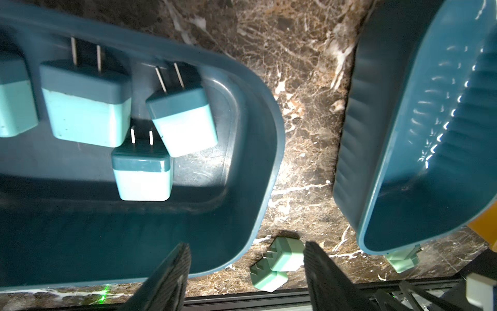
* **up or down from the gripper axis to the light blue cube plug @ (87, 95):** up
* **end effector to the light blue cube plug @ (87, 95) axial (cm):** 5
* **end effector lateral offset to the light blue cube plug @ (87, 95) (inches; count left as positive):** 4
